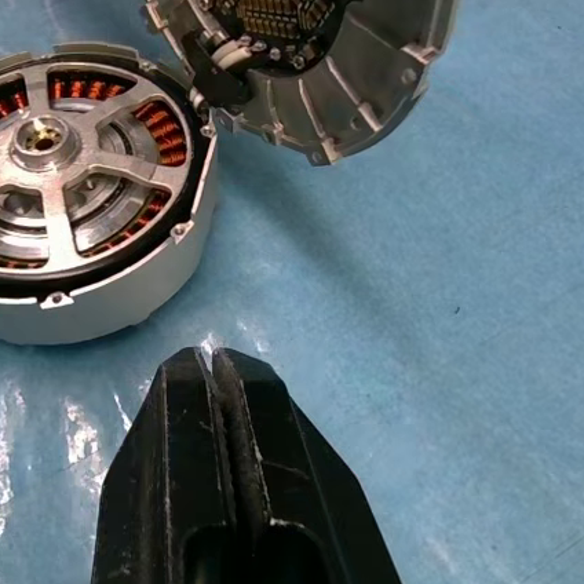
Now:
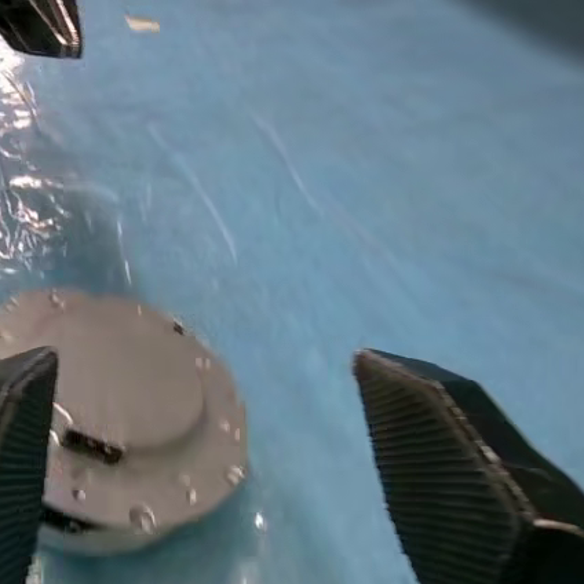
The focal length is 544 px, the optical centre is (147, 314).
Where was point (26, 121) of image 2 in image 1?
out of view
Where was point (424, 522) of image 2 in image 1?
on the gripper
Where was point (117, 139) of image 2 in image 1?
out of view
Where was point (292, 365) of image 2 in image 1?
hidden
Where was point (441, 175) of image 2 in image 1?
out of view
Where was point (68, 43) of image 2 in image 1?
out of view
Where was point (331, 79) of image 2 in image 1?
out of view
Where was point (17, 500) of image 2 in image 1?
on the gripper
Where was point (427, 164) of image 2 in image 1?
out of view
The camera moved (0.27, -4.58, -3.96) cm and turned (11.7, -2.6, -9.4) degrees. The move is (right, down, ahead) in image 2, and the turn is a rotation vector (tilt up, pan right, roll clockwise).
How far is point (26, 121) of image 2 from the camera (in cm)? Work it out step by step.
Same point in image 1: out of view, so can't triangulate
Depth ≈ 38.3 cm
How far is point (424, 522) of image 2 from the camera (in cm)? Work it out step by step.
Same point in image 1: it moves with the camera, so can't triangulate
Depth ≈ 7.7 cm
